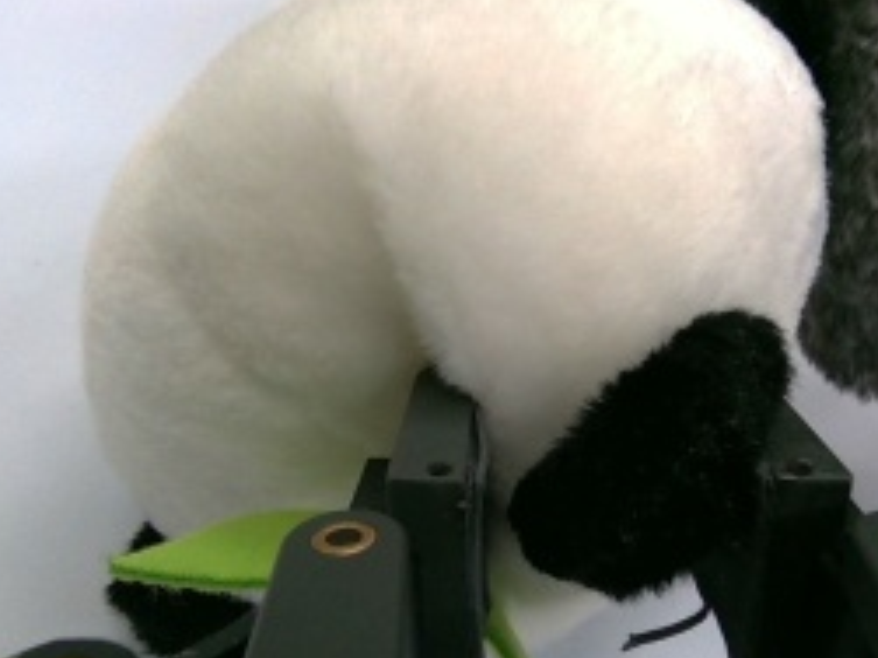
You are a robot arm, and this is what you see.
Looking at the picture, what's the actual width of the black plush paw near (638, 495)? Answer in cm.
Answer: 2.1 cm
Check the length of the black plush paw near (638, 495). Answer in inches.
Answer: 1.4 in
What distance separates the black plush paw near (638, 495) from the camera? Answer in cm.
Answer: 8.2 cm
